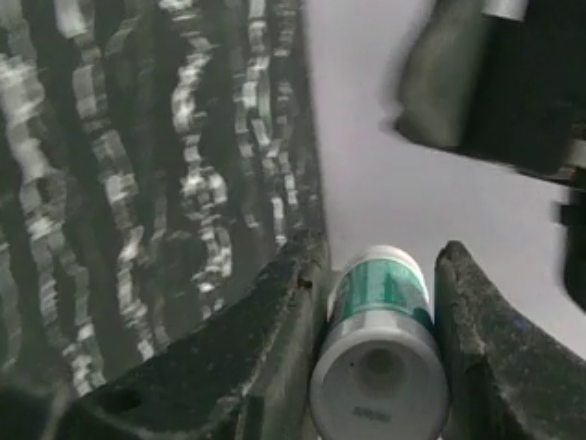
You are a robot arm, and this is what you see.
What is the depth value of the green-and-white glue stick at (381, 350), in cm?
11.2 centimeters from the camera.

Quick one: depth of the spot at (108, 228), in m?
Maybe 0.460 meters.

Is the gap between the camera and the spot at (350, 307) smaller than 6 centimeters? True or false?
False

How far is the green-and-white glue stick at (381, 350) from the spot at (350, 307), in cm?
My estimate is 1.1 centimeters.

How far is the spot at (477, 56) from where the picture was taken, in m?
It's about 0.243 meters away.

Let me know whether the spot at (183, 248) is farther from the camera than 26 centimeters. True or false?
True

